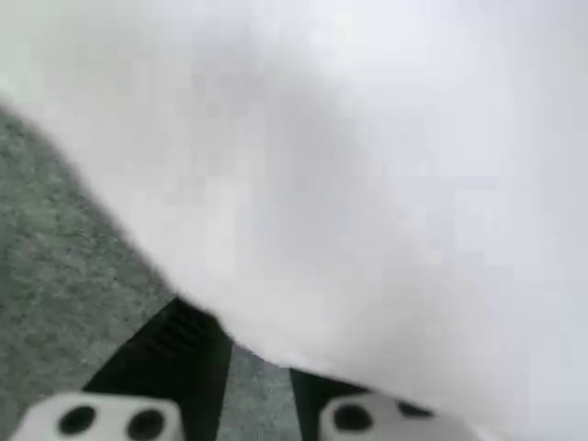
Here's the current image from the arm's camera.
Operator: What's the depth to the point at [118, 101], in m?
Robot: 0.096 meters
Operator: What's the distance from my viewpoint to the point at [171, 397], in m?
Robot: 0.080 meters
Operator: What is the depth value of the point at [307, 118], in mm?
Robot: 97 millimeters
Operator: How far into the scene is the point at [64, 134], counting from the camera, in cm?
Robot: 10.1 centimeters
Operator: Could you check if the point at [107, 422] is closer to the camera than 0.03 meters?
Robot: No
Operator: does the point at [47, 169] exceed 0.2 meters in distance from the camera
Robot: No
